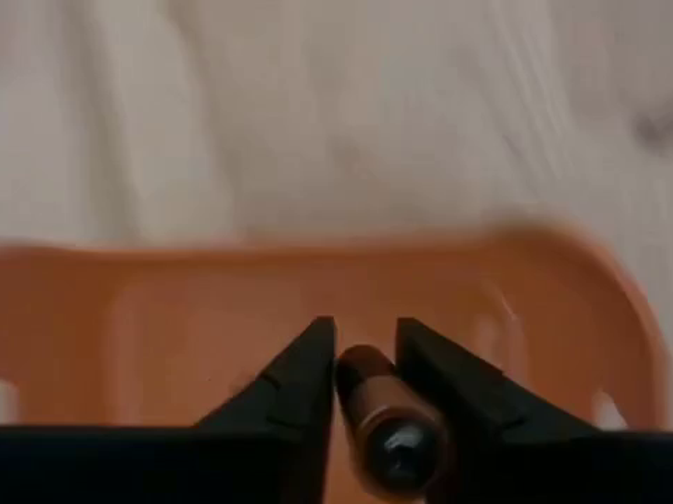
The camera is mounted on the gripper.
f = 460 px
distance from camera to the surface at 628,262?
0.168 m from the camera.
How far from the surface at 229,59 is the surface at 476,308?
About 0.149 m, straight-line.
How far does the surface at 476,308 lie from the point of view of this shot?
The surface at 476,308 sits about 0.178 m away.
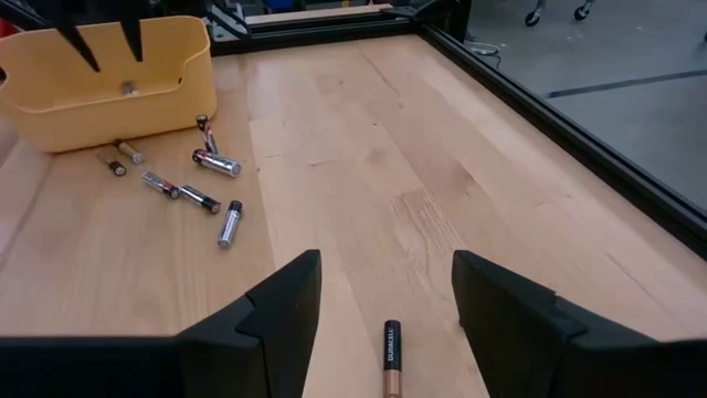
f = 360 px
distance from camera to the surface at 584,42?
3.050 m from the camera.
How far from the surface at 361,249 is the surface at 669,80?
About 3.234 m, straight-line.
How far does the surface at 394,45 lie from the point of view of this shot?
The surface at 394,45 sits about 0.589 m away.
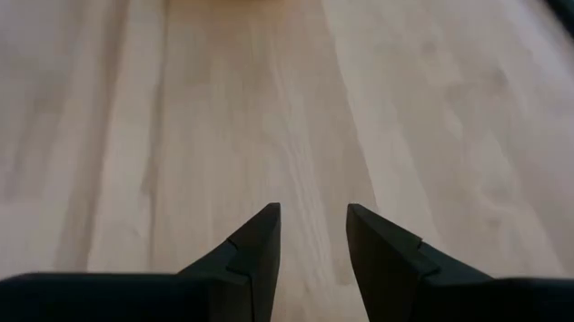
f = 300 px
distance from camera to the surface at 322,278?
0.227 m from the camera.
How far from the surface at 9,268 is the surface at 396,196?
About 0.314 m, straight-line.
How far does the surface at 460,215 lie from the point of view of this shot?
The surface at 460,215 sits about 0.255 m away.
